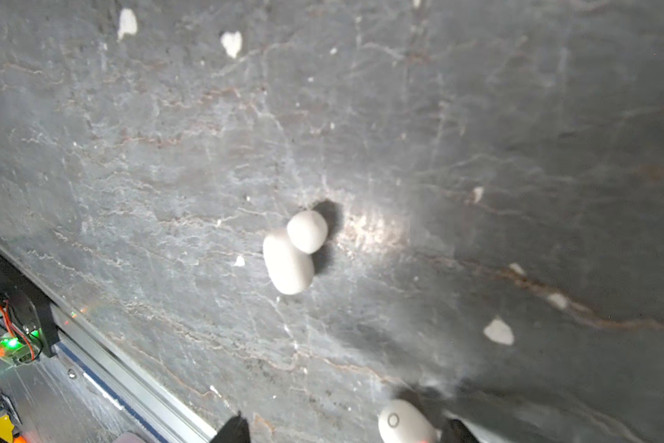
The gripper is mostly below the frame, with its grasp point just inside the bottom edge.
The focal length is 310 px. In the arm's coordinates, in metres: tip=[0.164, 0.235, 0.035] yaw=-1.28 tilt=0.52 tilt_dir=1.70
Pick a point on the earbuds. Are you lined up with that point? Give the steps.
Earbuds: at (289, 266)
Going straight down, the gripper lands at: (376, 377)
Gap right in the image ≈ -0.026 m
Gap up in the image ≈ 0.042 m
Image right, in the arm's axes = (cos(yaw), sin(yaw)) = (cos(-1.28), sin(-1.28)) = (0.287, -0.958)
Image up, in the arm's axes = (-sin(yaw), cos(yaw)) = (0.958, 0.287)
Move = gap right × image right + gap up × image up = -0.026 × (0.287, -0.958) + 0.042 × (0.958, 0.287) = (0.033, 0.037) m
Goal = tip + move = (0.164, 0.235) + (0.033, 0.037) = (0.197, 0.272) m
Distance to move = √(0.033² + 0.037²) = 0.050 m
Lined up (within 0.02 m)? 0.050 ≥ 0.02, so no
